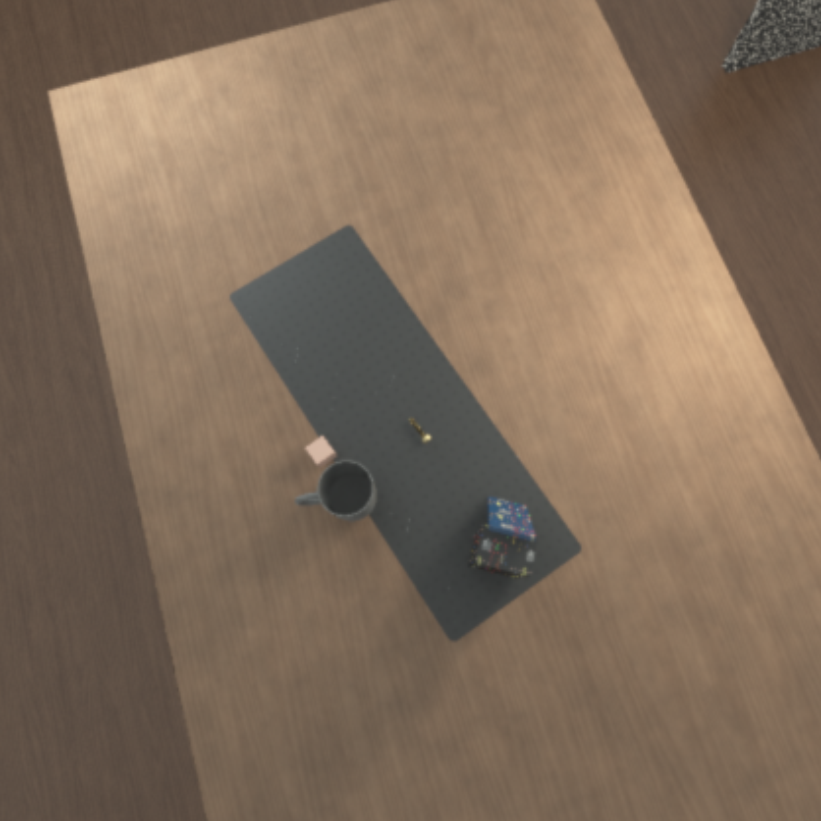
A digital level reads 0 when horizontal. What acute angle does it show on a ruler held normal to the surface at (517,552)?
90°
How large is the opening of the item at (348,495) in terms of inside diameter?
7.9 centimeters
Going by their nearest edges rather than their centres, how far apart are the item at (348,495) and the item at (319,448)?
3.0 centimeters
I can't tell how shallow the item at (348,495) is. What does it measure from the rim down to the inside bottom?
9.8 centimeters
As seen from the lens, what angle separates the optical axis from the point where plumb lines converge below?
14°
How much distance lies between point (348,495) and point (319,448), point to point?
8.9 centimeters
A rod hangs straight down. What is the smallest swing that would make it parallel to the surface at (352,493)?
90°
